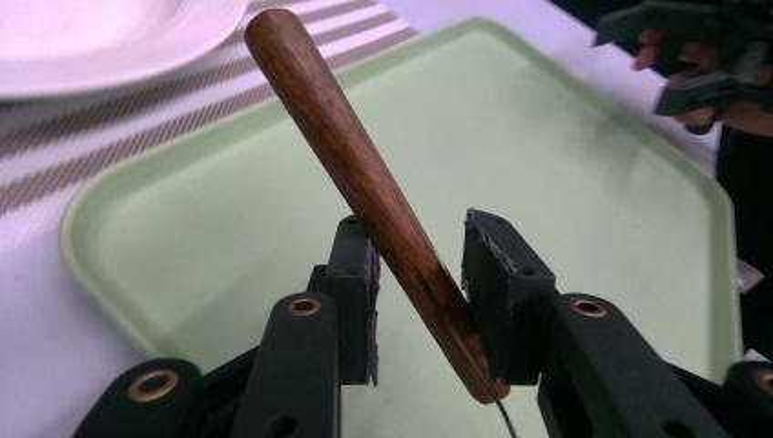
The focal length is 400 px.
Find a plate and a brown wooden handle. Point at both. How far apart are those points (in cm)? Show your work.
Plate: pixel (106, 53), depth ~ 15.9 cm
Brown wooden handle: pixel (288, 59), depth ~ 7.8 cm
Offset across the image ~ 10.1 cm
Depth offset = 15.9 - 7.8 = 8.1 cm
Straight-line distance = sqrt(offset across the image**2 + depth offset**2) = sqrt(10.1**2 + 8.1**2) = 12.9 cm
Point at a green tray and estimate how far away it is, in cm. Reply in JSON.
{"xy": [199, 225], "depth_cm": 15.7}
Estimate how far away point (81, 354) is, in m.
0.121
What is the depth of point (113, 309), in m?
0.119
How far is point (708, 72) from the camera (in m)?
0.328
